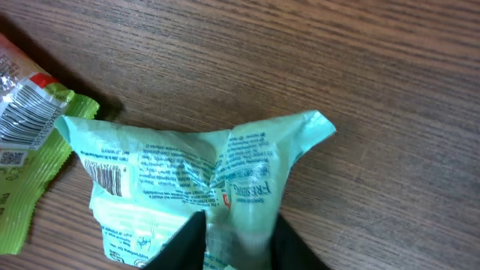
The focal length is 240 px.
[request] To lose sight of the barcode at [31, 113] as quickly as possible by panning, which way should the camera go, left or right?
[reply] right
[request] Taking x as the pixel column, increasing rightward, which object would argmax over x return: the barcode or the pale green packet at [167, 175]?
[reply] the pale green packet
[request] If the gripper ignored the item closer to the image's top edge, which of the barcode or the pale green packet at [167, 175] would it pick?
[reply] the pale green packet
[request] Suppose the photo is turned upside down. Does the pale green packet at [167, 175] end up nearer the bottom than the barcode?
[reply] no
